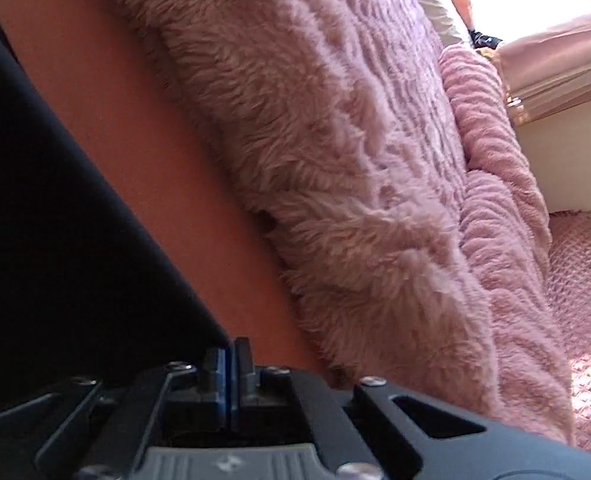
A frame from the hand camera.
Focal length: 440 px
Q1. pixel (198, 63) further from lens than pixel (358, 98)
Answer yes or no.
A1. No.

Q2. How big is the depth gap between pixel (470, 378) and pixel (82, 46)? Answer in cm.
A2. 8.3 centimeters.

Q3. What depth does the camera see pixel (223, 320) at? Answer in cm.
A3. 25.3 centimeters.

